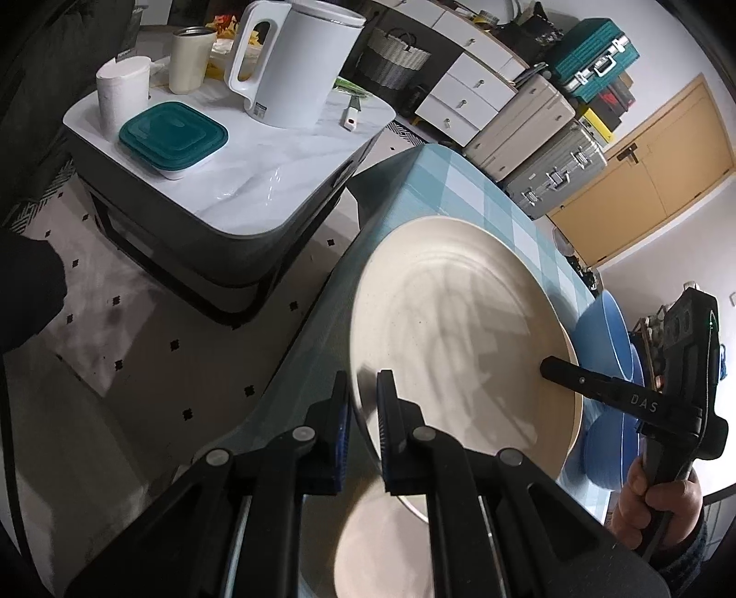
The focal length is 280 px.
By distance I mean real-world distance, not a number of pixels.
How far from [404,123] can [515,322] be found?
1563 millimetres

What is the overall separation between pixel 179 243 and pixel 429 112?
4.802ft

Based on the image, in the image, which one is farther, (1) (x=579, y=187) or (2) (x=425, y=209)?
(1) (x=579, y=187)

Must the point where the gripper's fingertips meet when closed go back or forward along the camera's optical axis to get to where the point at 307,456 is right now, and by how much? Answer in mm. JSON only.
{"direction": "back", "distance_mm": 60}

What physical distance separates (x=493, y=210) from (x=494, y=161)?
125.7 centimetres

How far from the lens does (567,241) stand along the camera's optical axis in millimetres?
1968

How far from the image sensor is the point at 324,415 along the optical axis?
0.091 m

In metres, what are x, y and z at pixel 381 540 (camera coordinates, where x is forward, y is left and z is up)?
(0.146, -0.012, -0.163)

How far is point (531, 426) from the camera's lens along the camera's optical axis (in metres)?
0.165

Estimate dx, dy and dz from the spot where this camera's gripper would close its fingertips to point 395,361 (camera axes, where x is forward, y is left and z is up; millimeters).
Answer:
(9, -16, 7)

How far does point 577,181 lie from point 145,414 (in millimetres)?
2057

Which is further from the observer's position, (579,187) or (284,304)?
(579,187)

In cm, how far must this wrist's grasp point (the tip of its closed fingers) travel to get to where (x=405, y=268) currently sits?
6.8

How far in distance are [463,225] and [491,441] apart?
0.475 ft

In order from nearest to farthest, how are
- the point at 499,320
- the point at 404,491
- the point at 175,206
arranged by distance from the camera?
1. the point at 404,491
2. the point at 499,320
3. the point at 175,206

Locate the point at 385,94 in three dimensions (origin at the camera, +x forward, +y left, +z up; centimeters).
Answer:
(125.6, -11.7, 117.4)

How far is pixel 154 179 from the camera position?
10.11 inches

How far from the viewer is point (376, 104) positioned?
56.6 cm

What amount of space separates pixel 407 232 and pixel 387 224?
12.0 centimetres

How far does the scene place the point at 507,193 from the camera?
144.5 cm

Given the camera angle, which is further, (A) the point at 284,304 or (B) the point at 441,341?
(A) the point at 284,304

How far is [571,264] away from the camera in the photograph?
1526 mm

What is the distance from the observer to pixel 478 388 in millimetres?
165

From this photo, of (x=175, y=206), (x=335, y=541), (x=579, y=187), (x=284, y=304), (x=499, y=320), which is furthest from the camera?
(x=579, y=187)

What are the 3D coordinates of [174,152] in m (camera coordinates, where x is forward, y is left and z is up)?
(0.244, 0.227, 0.183)

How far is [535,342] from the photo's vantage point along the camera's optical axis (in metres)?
0.197

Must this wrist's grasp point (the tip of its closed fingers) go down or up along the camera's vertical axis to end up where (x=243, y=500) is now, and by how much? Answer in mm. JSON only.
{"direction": "down", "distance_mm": 20}
